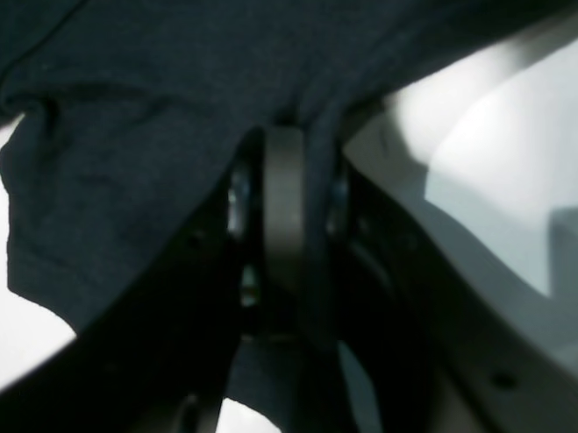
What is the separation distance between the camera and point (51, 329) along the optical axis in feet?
0.587

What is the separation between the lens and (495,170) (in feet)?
0.309

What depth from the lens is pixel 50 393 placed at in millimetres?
55

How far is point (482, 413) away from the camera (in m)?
0.052

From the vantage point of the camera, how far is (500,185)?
9.5 cm

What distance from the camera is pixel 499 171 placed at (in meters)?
0.094

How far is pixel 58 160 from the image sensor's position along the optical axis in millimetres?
155

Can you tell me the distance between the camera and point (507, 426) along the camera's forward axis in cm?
5.0

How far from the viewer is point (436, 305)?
0.068 meters
